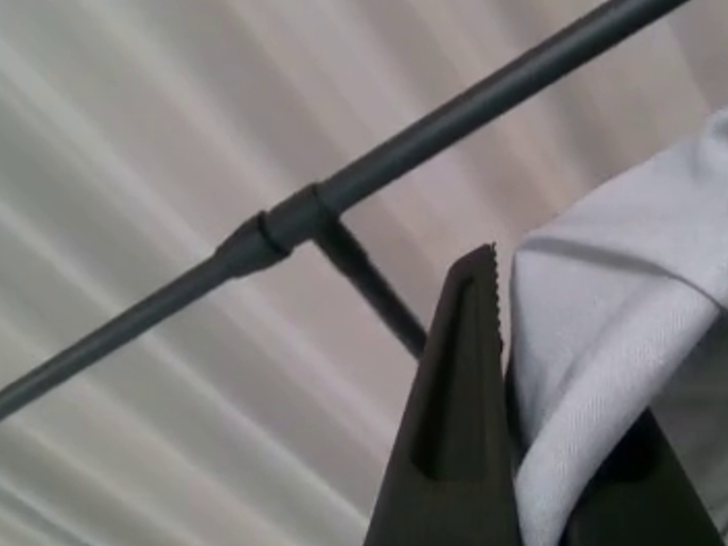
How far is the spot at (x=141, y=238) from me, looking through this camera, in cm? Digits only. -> 121.2
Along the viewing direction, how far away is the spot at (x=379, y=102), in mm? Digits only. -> 1068
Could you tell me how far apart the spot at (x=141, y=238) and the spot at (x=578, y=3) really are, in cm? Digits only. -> 81.5
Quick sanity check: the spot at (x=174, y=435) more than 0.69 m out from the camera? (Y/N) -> Y.
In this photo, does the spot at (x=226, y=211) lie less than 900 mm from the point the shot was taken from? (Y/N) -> N.
